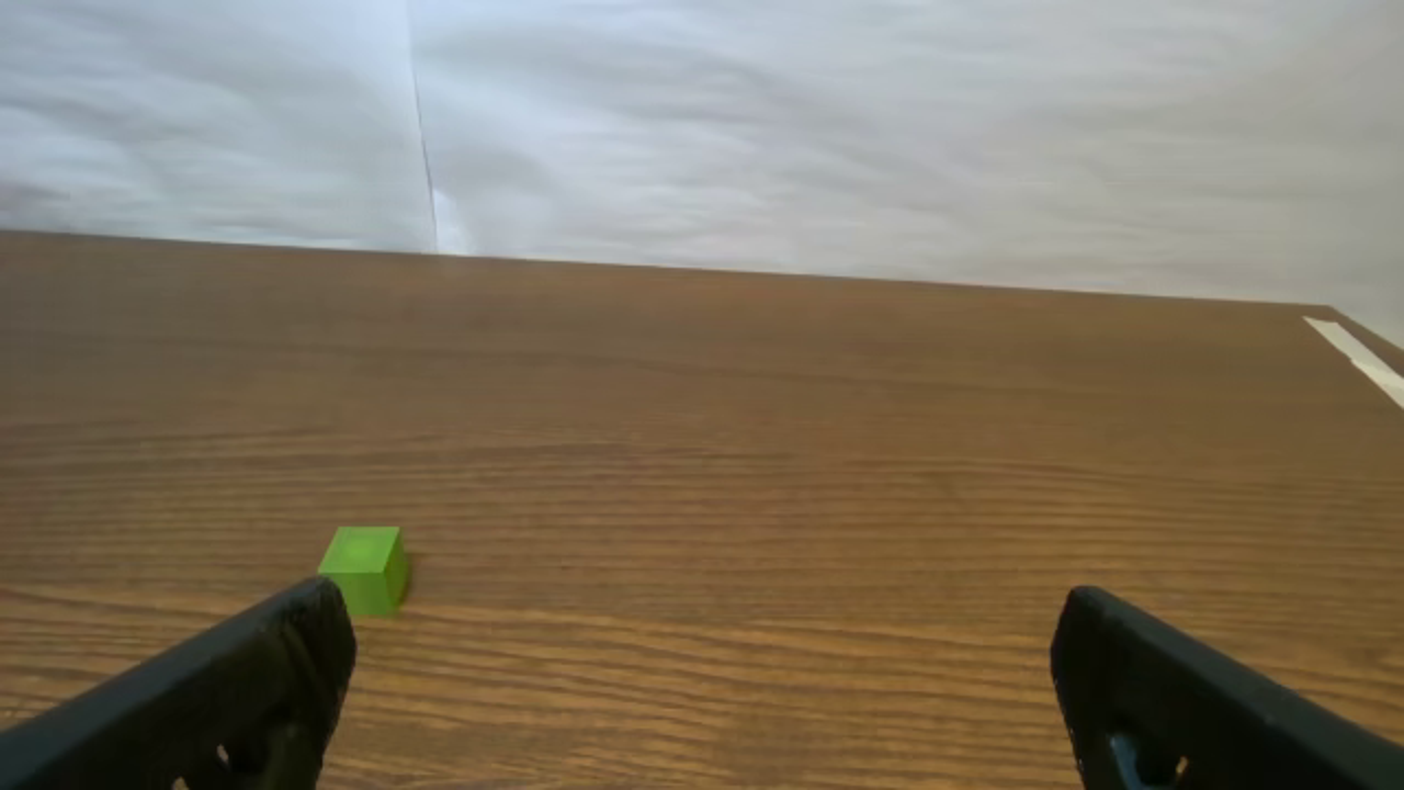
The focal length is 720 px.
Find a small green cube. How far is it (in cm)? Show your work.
Pixel: (363, 562)
Edges: (363, 527), (363, 615)
Size in pixels = 615 - 527 = 88 px
Physical size: about 3.6 cm
Distance from the camera = focal length * physical size / size in pixels = 720 * 3.6 / 88 = 29.5 cm
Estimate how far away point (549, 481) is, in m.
0.384
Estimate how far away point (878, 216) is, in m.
0.612
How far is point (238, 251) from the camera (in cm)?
61.9
